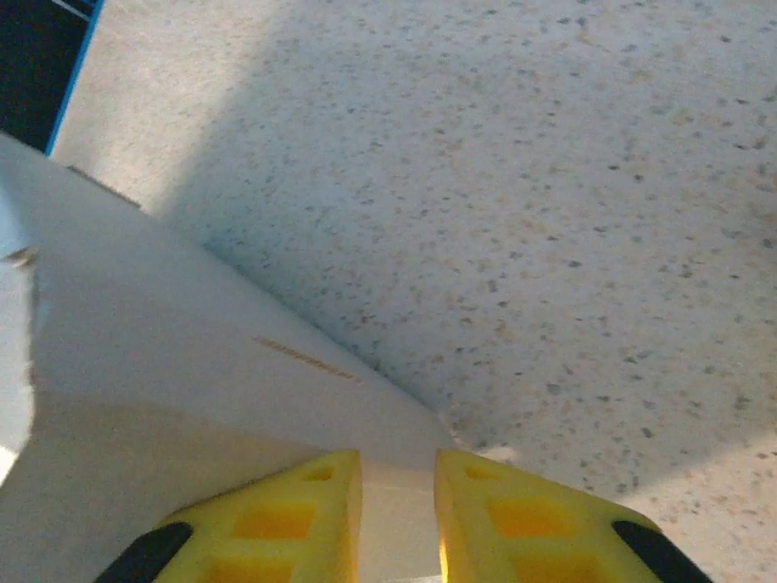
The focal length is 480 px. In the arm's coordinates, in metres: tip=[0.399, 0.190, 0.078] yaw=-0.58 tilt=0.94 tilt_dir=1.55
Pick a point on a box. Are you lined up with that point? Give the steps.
Box: pixel (182, 364)
Spot straight below the gripper: (528, 460)
Gap right in the picture ≈ -0.014 m
Gap up in the picture ≈ 0.018 m
Picture right, in the arm's axes = (cos(yaw), sin(yaw)) = (cos(-0.58), sin(-0.58)) = (0.836, -0.548)
Picture up, in the arm's axes = (-sin(yaw), cos(yaw)) = (0.548, 0.836)
Move = gap right · picture right + gap up · picture up = -0.014 · (0.836, -0.548) + 0.018 · (0.548, 0.836) = (-0.002, 0.023) m
New position = tip + move = (0.399, 0.190) + (-0.002, 0.023) = (0.397, 0.213) m
Distance to move = √((-0.002)² + 0.023²) = 0.023 m
Lined up (within 0.02 m)? 0.023 ≥ 0.02, so no
